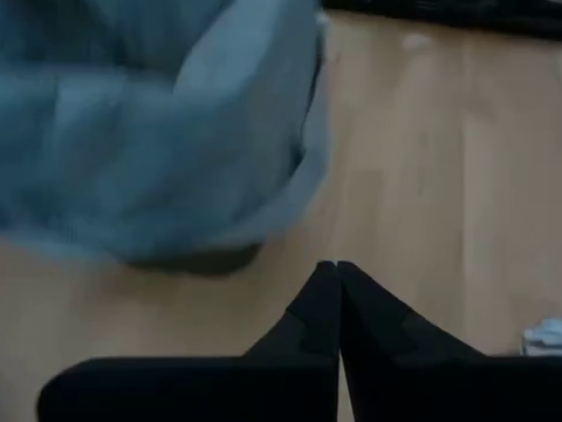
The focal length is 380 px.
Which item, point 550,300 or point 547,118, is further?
point 547,118

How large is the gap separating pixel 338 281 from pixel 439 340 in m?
0.03

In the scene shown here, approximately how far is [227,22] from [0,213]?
6.52 inches

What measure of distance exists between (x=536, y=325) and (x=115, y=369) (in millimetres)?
380

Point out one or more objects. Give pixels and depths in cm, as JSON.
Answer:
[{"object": "bin", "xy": [141, 129], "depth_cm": 15.5}]

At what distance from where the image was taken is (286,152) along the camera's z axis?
7.88 inches

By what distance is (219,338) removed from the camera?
329mm

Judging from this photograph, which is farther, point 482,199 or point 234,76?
point 482,199

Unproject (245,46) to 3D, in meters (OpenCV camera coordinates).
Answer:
(-0.015, -0.068, 0.159)

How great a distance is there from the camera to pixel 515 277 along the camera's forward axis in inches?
13.45

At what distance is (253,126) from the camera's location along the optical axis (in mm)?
163

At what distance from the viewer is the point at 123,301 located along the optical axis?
35.3cm

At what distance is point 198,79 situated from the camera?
6.08 inches

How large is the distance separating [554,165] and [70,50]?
1.587ft

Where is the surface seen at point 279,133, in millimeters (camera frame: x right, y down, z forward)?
(-1, -38, 186)

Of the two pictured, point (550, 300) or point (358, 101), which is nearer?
point (550, 300)

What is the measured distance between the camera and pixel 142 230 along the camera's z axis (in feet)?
0.69

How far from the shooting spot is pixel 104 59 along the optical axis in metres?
0.30
